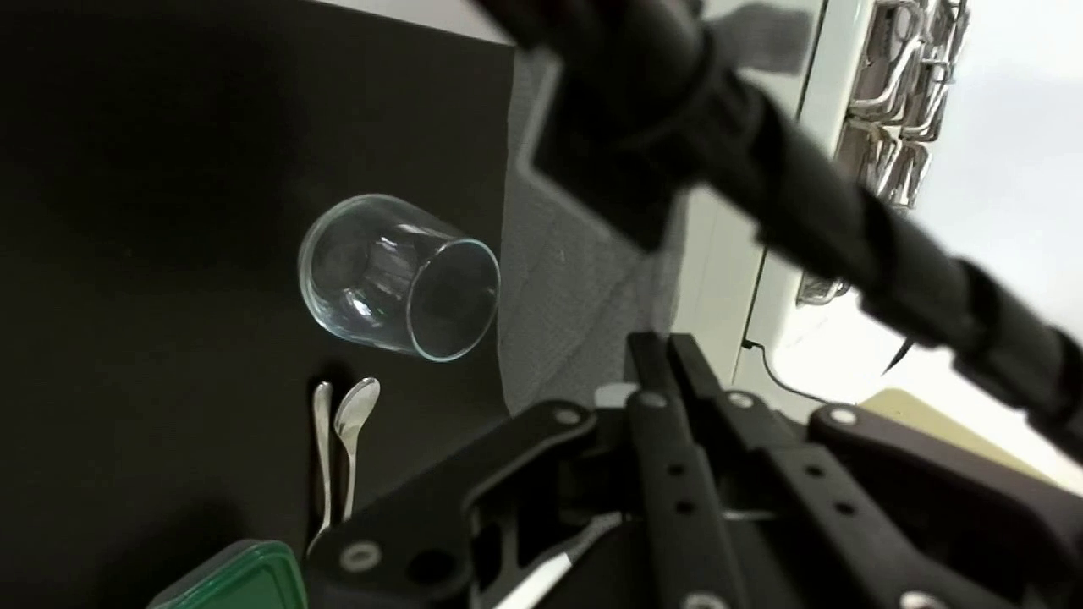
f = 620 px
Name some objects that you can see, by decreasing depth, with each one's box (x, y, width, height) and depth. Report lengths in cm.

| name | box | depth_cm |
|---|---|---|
| metal binder clip | [886, 140, 46, 72] | 99.0 |
| metal binder clip | [899, 0, 71, 142] | 94.3 |
| metal binder clip | [846, 118, 56, 80] | 79.3 |
| metal binder clip | [849, 0, 77, 121] | 71.4 |
| silver metal spoon | [334, 378, 46, 143] | 42.8 |
| silver metal spoon | [308, 381, 25, 170] | 41.0 |
| clear drinking glass | [299, 195, 201, 167] | 38.9 |

